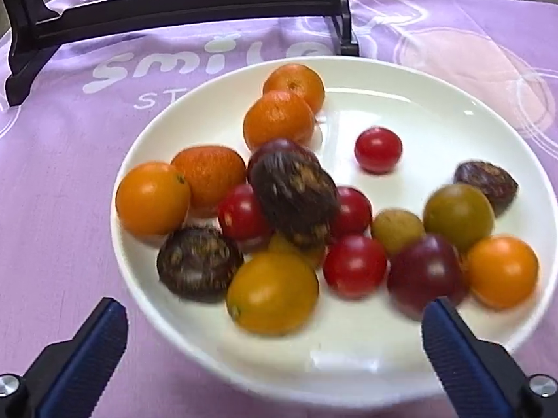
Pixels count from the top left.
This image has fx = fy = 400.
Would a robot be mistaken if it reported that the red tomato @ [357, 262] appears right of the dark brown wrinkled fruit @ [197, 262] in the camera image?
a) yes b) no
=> b) no
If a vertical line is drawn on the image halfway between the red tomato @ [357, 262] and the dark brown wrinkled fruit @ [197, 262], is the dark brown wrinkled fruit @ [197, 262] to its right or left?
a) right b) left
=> b) left
